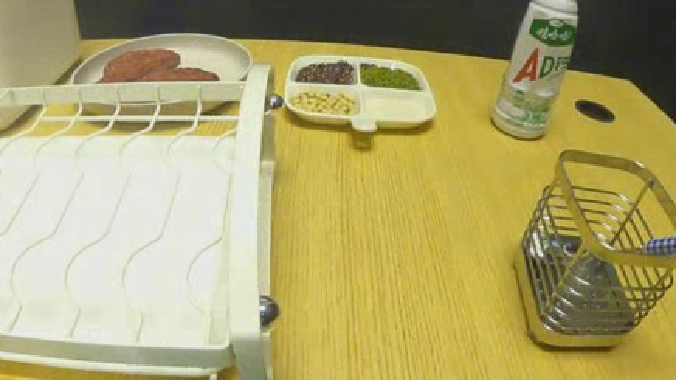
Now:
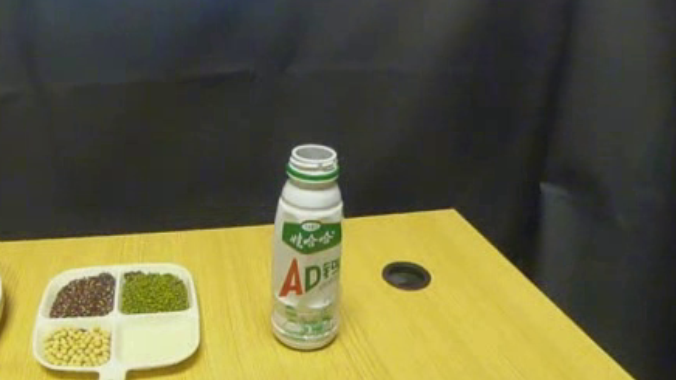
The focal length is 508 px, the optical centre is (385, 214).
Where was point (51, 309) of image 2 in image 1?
[298, 77]
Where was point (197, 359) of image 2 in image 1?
[431, 126]
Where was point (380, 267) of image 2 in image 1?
[573, 100]
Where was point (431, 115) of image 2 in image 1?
[618, 5]
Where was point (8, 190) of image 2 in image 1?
[236, 7]
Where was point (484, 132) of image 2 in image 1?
[659, 30]
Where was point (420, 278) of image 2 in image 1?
[606, 115]
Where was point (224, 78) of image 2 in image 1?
out of view
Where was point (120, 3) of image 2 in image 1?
out of view
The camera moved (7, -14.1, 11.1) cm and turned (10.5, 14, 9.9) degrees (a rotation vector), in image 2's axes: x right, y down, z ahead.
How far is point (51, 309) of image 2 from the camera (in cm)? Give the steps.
Match in image 1: (298, 77)
Lens distortion: too large to triangulate
Estimated depth ≈ 39.6 cm
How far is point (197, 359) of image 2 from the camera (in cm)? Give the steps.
Match in image 1: (431, 126)
Lens distortion: too large to triangulate
Estimated depth ≈ 39.1 cm
